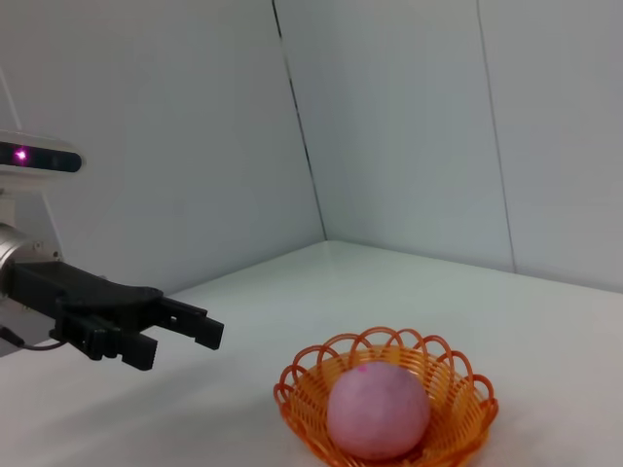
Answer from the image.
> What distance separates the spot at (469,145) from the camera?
65.7 centimeters
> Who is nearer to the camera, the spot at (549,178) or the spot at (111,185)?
the spot at (549,178)
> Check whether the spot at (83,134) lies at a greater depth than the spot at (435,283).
yes
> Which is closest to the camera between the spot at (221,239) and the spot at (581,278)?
the spot at (581,278)
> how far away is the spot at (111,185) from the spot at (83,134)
7.6 centimeters
